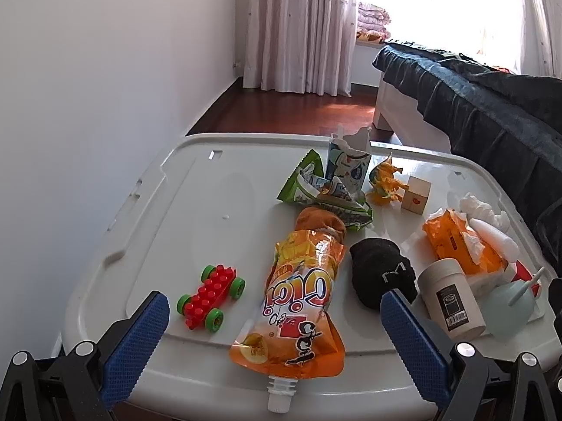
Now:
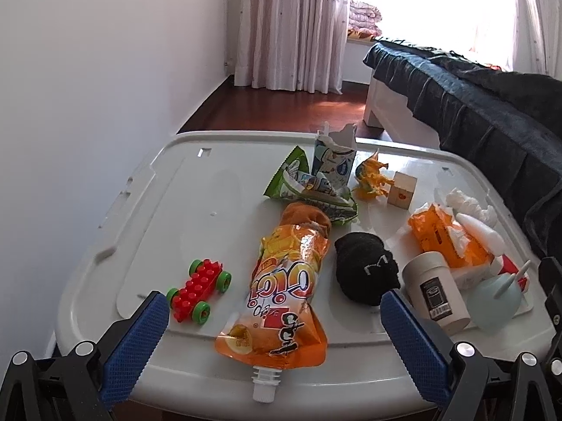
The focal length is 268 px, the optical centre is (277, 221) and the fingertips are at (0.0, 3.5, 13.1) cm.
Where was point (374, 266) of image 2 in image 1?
[392, 273]
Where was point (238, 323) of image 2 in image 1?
[252, 331]
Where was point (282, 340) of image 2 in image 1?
[299, 349]
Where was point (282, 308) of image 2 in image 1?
[299, 316]
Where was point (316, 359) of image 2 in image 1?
[333, 368]
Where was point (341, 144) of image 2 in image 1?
[356, 148]
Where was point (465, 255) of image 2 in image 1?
[480, 261]
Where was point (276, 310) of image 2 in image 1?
[293, 319]
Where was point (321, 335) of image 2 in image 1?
[339, 344]
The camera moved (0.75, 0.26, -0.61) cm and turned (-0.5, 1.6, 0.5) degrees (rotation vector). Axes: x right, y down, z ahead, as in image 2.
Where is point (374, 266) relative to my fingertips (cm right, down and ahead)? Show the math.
Same point in image 1: (392, 273)
Lens distortion: small
Without the rotation = (392, 273) rotated by (0.5, -1.6, -0.5) degrees = (383, 269)
Disparity in x = 383 - 374 = 9 px, too small to triangulate
Estimated depth ≈ 21.0 cm
Right of the camera ≈ 8.1 cm
Down from the camera ≈ 3.7 cm
Offset = (right, down, depth) - fingertips = (8.1, 3.7, 21.0) - (0.0, 3.5, 13.1) = (8.1, 0.2, 7.9) cm
Would closing now pinch that exact spot? no
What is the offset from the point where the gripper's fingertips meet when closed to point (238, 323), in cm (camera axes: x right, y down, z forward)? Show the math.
Same point in image 1: (252, 331)
Lens distortion: small
Without the rotation = (252, 331) rotated by (0.5, -1.6, -0.5) degrees = (245, 329)
Disparity in x = 245 - 238 = 7 px, too small to triangulate
Estimated depth ≈ 19.5 cm
Right of the camera ≈ -3.0 cm
Down from the camera ≈ 7.8 cm
Offset = (right, down, depth) - fingertips = (-3.0, 7.8, 19.5) - (0.0, 3.5, 13.1) = (-3.0, 4.3, 6.4) cm
Would closing now pinch that exact spot? no
